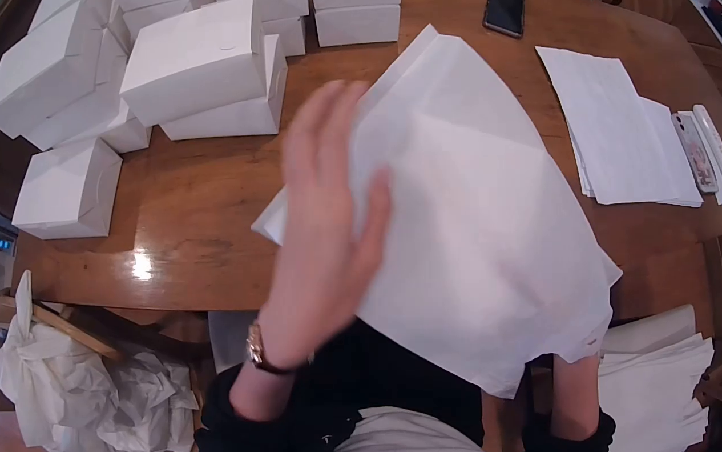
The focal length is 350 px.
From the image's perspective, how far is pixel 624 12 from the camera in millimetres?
632

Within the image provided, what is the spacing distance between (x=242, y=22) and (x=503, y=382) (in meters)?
0.472

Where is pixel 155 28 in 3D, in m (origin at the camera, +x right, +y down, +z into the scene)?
(-0.261, -0.247, 0.337)

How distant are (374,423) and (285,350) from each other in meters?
0.223

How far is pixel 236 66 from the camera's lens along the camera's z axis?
32.3 cm

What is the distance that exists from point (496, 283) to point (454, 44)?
20.7cm

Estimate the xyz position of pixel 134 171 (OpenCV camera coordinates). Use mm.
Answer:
(-333, -76, 435)

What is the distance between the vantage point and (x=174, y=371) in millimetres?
598

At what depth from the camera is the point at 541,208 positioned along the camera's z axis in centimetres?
26.1

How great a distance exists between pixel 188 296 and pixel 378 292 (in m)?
0.246

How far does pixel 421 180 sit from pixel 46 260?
0.562m

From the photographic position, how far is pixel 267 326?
0.737 ft

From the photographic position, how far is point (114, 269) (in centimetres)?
38.1

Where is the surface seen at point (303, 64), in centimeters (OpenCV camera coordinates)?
(-8.7, -24.6, 49.4)

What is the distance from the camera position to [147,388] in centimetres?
45.6

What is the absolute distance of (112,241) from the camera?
396 mm

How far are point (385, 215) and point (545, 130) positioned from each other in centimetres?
37.2

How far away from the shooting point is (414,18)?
1.739 ft
